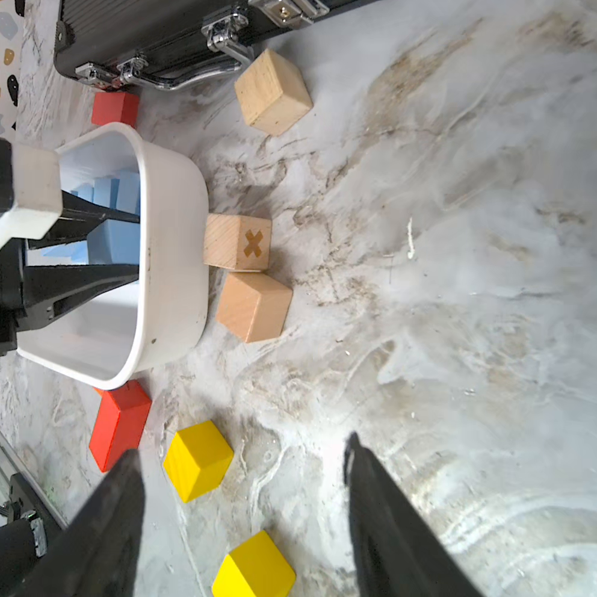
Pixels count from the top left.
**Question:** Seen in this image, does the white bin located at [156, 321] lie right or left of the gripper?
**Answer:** Left

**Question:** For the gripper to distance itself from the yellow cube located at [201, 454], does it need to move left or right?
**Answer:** Right

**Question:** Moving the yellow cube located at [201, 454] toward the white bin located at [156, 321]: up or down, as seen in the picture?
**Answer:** Up

